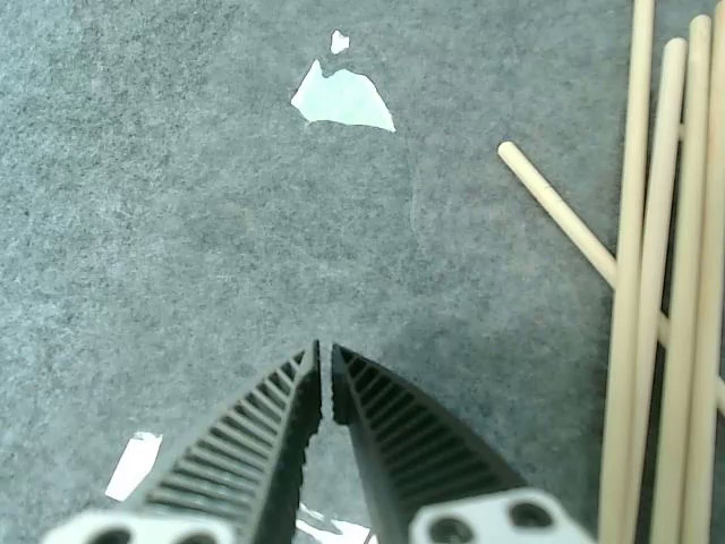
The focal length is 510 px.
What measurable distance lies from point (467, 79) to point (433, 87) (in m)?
0.012

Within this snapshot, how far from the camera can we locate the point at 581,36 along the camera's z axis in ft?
0.557

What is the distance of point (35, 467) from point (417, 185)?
16.2 cm

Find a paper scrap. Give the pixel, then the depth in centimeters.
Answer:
[340, 98], 18.4 centimeters

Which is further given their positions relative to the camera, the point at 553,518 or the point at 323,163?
the point at 323,163

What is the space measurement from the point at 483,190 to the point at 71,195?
156mm

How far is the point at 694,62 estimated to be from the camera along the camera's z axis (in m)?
0.151

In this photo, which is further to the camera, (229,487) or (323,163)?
(323,163)

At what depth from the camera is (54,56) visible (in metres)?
0.219

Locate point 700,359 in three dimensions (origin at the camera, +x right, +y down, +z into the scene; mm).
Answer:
(87, 22, 132)

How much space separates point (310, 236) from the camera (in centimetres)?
17.4

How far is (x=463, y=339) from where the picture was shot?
0.508 ft

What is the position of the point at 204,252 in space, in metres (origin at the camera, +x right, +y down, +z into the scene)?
(-0.056, -0.007, 0.181)

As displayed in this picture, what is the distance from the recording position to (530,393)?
14.7 centimetres

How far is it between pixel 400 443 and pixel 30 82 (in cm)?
22.5

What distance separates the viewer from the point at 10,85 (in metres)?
0.221

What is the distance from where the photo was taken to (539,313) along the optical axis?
152 millimetres
